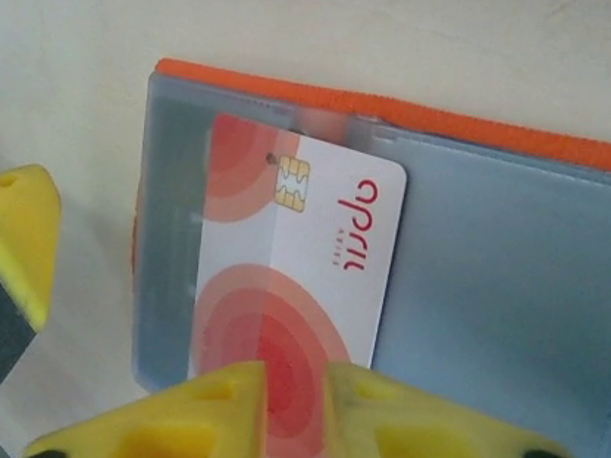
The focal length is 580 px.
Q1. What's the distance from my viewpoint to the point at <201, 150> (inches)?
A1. Roughly 6.1 inches

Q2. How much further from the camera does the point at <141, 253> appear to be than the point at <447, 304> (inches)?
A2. Roughly 2.3 inches

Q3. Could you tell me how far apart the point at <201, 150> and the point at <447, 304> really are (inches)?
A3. Roughly 3.0 inches

